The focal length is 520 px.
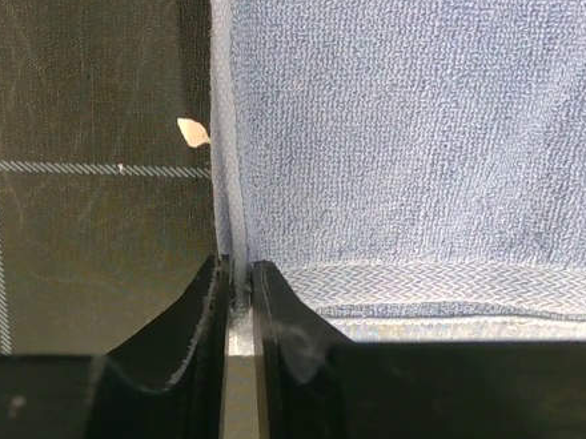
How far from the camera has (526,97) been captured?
0.159 metres

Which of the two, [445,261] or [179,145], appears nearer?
[179,145]

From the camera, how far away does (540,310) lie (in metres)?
0.185

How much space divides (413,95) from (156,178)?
7.9cm

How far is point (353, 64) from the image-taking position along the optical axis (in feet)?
0.484

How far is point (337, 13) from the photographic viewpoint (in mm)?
142

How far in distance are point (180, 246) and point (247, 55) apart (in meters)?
0.061

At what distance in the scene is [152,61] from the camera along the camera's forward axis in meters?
0.139

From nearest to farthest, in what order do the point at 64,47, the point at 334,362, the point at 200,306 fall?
the point at 334,362 → the point at 200,306 → the point at 64,47

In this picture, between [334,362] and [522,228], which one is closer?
[334,362]

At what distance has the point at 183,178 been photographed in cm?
15.3

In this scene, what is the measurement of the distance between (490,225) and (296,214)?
63 mm

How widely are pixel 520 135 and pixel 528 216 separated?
0.089 feet

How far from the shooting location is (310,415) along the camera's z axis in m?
0.047

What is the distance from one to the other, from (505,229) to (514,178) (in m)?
0.017

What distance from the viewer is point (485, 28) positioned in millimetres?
149

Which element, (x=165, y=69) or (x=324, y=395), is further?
(x=165, y=69)

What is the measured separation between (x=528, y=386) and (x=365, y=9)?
0.127 metres

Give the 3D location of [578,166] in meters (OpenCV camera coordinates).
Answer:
(0.089, -0.016, 0.169)

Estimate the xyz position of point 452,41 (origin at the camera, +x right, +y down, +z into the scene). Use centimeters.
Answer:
(4.4, -5.0, 14.9)

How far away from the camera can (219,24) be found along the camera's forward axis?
135 millimetres

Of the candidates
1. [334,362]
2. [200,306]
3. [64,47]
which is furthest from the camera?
[64,47]

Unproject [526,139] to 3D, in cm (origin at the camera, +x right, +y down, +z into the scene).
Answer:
(7.1, -2.5, 16.4)
